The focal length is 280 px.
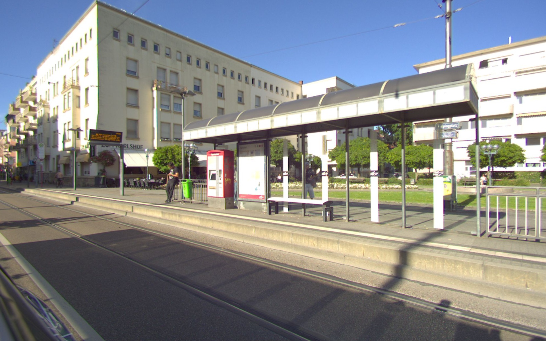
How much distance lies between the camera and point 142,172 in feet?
127

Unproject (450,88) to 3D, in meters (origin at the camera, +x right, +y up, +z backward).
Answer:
(2.81, 1.22, -4.37)

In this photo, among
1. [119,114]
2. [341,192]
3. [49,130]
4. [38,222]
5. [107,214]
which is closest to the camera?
[38,222]

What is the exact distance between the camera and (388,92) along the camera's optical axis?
4.89 metres

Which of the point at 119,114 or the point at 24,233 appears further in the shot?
the point at 119,114

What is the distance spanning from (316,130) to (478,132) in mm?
3485

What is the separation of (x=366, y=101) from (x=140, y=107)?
31961mm

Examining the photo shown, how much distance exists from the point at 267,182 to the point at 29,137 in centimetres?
6811

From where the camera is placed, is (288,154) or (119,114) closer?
(288,154)

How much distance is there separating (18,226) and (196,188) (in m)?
5.31

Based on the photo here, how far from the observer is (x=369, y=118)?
663cm

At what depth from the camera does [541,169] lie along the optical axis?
36400mm

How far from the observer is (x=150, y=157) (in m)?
31.5

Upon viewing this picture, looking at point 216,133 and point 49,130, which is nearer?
point 216,133

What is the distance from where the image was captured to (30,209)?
12292mm

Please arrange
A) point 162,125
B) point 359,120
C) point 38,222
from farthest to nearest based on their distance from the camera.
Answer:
point 162,125 → point 38,222 → point 359,120

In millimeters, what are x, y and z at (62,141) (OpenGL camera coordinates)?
(-27139, 3655, -37347)

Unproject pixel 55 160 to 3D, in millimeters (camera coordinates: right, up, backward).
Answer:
(-30777, 1279, -40843)

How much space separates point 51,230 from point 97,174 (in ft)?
78.5

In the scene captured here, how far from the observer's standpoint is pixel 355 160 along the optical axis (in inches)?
1370

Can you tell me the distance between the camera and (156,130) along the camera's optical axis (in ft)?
107

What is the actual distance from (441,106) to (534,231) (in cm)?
312

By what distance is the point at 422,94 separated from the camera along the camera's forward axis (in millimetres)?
4637
